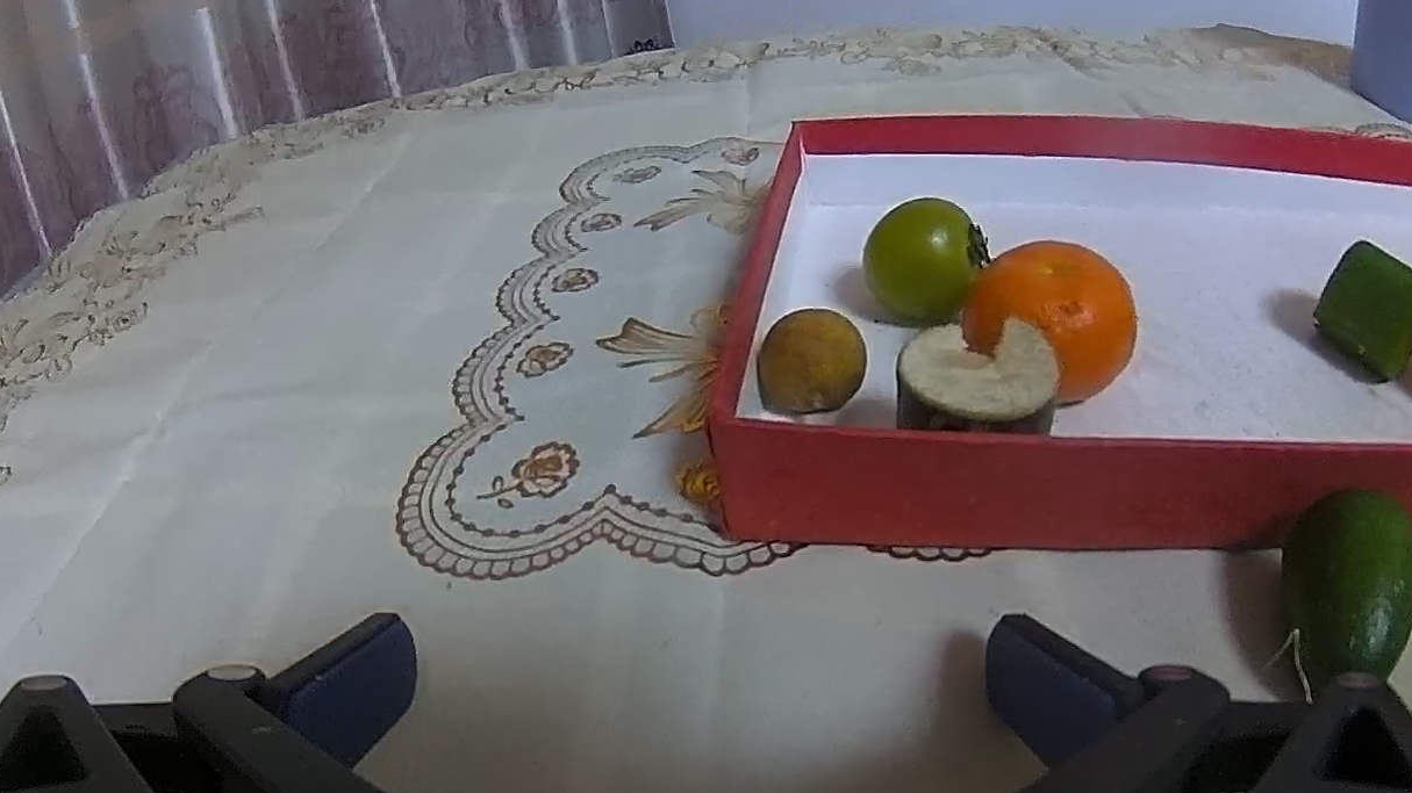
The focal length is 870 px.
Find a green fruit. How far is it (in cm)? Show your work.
Pixel: (923, 253)
Edges: (889, 316), (953, 204)
Span in the image = √((953 - 889)² + (316 - 204)²) = 129 px
True span ≈ 3.7 cm
Depth = focal length · true span / span in the image = 870 · 3.7 / 129 = 25.0 cm
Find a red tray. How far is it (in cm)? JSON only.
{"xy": [1233, 416], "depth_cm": 19.7}
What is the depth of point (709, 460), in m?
0.215
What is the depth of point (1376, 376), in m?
0.200
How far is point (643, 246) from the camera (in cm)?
32.3
